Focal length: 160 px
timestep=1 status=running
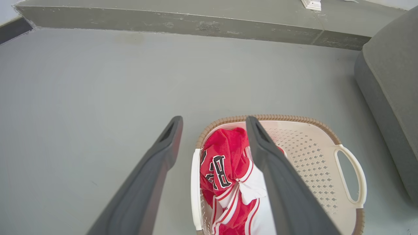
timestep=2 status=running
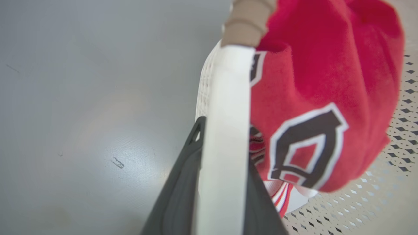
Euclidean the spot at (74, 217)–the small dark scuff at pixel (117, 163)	8.0 cm
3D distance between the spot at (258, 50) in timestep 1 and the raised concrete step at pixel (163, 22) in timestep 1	34.0 cm
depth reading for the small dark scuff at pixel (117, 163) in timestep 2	18.7 cm
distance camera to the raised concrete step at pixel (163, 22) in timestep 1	51.9 cm
